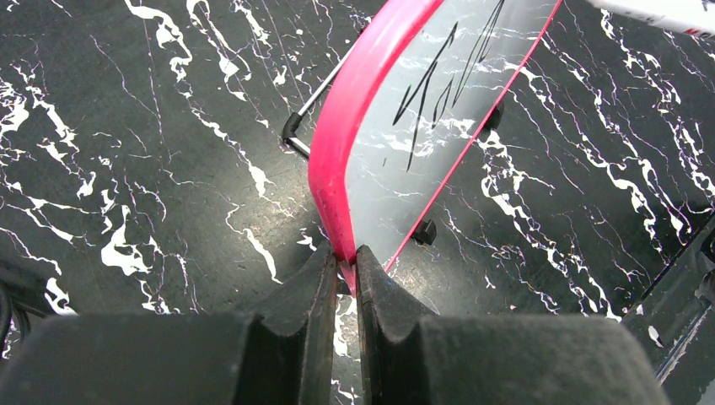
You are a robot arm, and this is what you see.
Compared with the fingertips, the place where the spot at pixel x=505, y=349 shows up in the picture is lower.
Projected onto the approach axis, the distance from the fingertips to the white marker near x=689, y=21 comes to 52 mm.
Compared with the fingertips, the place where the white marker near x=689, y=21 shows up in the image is higher.
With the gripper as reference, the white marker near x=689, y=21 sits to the right.
